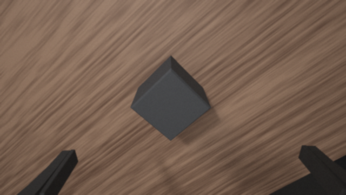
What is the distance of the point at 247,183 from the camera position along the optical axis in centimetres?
23.4

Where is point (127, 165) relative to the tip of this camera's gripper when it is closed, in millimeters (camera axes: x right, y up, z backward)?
(-57, -48, -124)

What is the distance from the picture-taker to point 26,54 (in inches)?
6.68

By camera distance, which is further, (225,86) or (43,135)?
(43,135)

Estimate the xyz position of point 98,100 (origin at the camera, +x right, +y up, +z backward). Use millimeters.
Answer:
(-70, -3, -188)

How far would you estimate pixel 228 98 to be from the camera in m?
0.189

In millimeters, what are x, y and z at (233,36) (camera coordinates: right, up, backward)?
(50, 51, -165)

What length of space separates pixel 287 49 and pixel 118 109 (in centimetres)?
16.1

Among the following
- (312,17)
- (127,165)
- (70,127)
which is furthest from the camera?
(127,165)

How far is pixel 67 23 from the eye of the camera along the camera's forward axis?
160 mm

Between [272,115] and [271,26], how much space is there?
0.278ft

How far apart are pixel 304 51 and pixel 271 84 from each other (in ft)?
0.123

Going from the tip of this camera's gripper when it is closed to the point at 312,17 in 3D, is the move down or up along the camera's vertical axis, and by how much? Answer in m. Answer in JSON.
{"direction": "up", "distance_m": 0.091}

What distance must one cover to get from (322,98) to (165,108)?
0.506ft

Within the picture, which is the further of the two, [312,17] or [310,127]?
[310,127]

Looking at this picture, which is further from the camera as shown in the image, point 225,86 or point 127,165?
point 127,165

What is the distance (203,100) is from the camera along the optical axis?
14.4 cm

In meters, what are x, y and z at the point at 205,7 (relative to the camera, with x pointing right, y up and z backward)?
(0.026, 0.070, -0.156)

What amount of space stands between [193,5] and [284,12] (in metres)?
0.073

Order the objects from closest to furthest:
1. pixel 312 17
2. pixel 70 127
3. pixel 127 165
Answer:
pixel 312 17, pixel 70 127, pixel 127 165

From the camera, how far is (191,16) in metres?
0.159

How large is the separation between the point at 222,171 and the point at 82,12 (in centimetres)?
20.9

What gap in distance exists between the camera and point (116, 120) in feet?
0.646

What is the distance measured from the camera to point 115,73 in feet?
0.582

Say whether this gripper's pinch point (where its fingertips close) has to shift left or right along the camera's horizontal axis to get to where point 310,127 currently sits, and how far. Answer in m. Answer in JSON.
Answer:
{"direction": "right", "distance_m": 0.133}

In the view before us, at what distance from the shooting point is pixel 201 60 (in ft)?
0.570

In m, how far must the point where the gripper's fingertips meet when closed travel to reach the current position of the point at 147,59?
0.101
